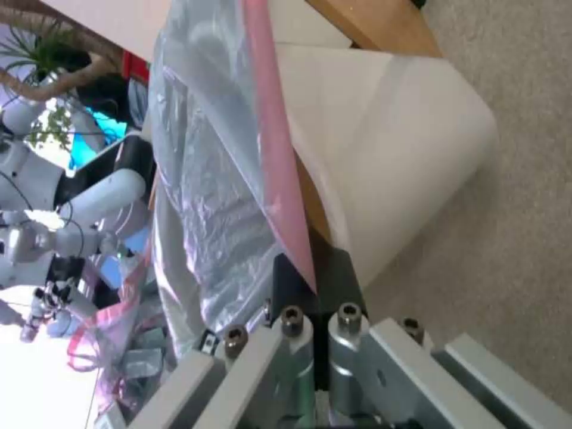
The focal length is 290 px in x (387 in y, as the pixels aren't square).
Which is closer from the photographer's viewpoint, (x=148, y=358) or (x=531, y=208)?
(x=531, y=208)

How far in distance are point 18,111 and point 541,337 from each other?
185.8 cm

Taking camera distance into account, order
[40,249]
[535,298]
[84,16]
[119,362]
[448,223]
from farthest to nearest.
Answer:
[40,249] → [119,362] → [84,16] → [448,223] → [535,298]

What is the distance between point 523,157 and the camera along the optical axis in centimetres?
43.3

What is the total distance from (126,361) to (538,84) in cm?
116.7

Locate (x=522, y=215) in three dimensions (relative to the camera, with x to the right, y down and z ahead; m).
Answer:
(0.345, 0.000, 0.419)

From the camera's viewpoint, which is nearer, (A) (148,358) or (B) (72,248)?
(A) (148,358)

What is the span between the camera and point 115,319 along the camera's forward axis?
0.92 metres

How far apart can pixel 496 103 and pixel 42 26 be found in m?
1.55

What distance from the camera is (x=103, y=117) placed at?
1829 mm

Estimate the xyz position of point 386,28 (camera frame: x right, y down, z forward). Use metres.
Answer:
(0.161, -0.226, 0.465)

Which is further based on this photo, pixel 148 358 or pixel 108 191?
pixel 108 191

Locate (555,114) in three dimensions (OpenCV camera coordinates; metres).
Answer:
(0.385, -0.108, 0.410)

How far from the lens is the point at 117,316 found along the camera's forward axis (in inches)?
36.59

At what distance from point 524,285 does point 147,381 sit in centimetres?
104.7

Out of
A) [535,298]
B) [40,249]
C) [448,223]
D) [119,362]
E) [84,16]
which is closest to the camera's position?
[535,298]

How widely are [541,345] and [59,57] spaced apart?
5.701 ft

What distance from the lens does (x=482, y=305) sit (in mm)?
438

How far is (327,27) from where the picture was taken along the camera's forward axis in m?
0.38

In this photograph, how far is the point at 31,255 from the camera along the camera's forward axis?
1233 millimetres

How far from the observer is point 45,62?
123.1 cm

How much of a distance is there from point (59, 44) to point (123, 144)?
1.321 feet

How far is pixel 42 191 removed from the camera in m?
1.38
